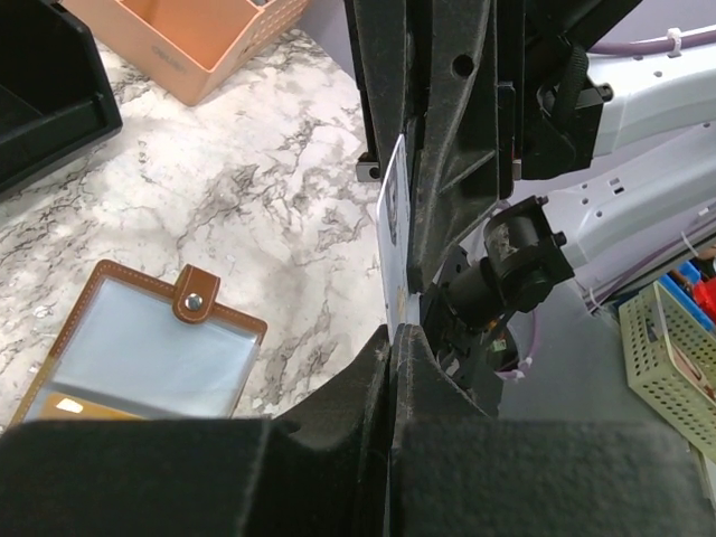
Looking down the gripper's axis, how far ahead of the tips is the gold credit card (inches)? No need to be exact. Roughly 1 inch.
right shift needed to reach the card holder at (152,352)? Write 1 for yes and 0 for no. 0
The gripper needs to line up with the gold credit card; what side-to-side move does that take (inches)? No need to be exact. Left 7 inches.
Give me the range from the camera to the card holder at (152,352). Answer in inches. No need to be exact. Roughly 11 inches.
